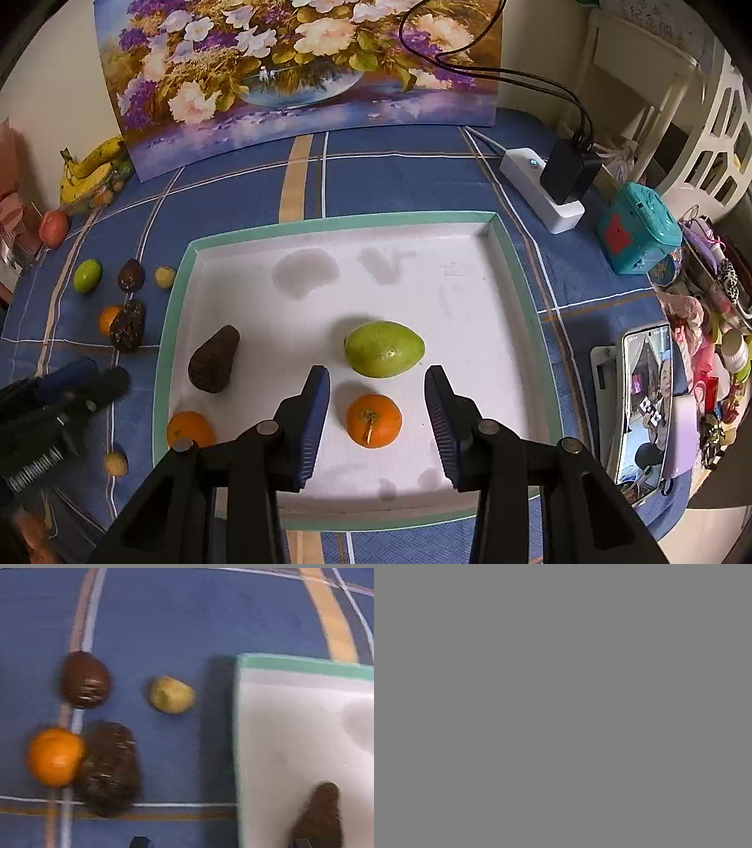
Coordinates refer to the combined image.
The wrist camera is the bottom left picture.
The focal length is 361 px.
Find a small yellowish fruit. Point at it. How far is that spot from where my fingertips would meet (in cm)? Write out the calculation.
Where the fingertips would meet: pixel (215, 843), depth ≈ 13.1 cm
Small yellowish fruit: pixel (171, 695), depth ≈ 22.4 cm
Ahead = object depth - fingertip depth = 22.4 - 13.1 = 9.3 cm
Right of the fingertips ≈ -2.8 cm
Down from the fingertips ≈ -7.0 cm
Total distance = sqrt(ahead^2 + right^2 + down^2) = sqrt(9.3^2 + (-2.8)^2 + (-7.0)^2) = 12.0 cm
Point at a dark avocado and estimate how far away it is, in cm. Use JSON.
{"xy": [320, 826], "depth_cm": 19.2}
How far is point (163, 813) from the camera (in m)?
0.211
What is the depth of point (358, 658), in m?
0.280
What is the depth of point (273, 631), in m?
0.278
